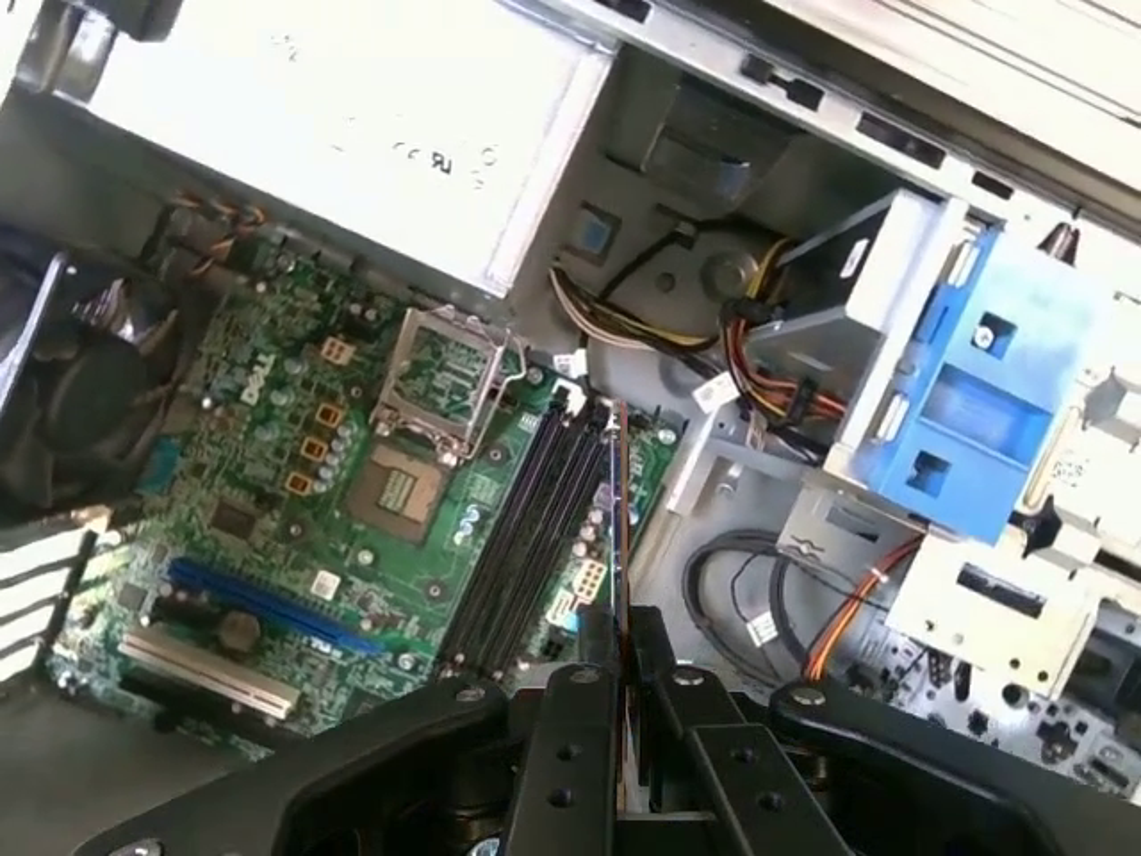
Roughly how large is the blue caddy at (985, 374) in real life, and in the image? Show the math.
True span ≈ 8.2 cm
Edges: (919, 514), (1044, 253)
Span in pixels = √((1044 − 919)² + (514 − 253)²) = 289 px
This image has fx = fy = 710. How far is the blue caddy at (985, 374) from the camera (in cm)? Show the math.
Distance = focal length × true span ÷ span in pixels = 710 × 8.2 ÷ 289 = 20.1 cm
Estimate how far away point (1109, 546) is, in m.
0.214
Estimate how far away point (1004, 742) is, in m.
0.278
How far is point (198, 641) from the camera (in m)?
0.349
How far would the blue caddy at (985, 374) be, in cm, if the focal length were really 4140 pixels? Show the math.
Distance = focal length × true span ÷ span in pixels = 4140 × 8.2 ÷ 289 = 117.5 cm
